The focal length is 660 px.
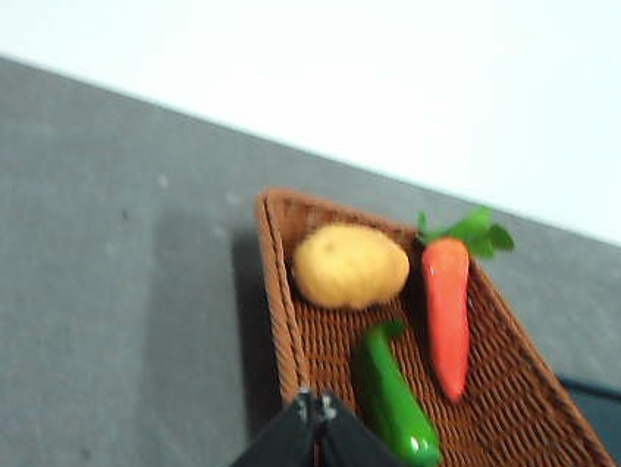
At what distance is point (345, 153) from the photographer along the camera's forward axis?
0.817 m

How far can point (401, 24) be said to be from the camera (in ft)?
2.453

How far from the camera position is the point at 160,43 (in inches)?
27.92

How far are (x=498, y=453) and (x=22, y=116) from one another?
471 mm

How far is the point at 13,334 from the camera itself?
1.169ft

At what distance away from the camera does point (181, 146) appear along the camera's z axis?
66.7 centimetres

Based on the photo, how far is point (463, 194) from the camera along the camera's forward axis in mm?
880

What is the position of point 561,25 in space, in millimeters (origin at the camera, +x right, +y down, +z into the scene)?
(287, -237, 781)

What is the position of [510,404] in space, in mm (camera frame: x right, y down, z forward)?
(129, 111, 425)

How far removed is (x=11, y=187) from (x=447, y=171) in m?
0.544

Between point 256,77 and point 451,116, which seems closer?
point 256,77

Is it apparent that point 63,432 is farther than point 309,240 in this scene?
No

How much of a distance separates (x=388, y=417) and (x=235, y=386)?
0.299 feet

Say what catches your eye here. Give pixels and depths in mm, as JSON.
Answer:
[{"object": "brown wicker basket", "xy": [540, 439], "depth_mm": 395}, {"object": "glossy dark green pepper", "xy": [394, 395], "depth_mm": 374}]

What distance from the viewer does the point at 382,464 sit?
0.096 m

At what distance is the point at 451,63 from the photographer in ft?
2.566

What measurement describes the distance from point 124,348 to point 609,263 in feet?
2.327

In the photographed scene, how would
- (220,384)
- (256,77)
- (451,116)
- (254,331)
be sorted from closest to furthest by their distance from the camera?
(220,384)
(254,331)
(256,77)
(451,116)
